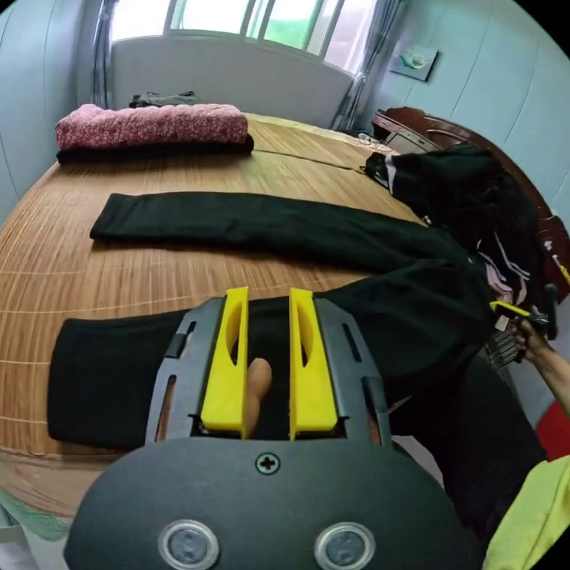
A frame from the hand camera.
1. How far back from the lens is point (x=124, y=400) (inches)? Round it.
6
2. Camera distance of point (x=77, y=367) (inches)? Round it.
6
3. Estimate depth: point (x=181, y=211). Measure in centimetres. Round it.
34
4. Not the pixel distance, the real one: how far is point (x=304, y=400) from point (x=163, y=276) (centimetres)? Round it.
28
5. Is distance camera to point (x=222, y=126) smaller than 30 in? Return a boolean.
true
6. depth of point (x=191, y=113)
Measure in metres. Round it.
0.48
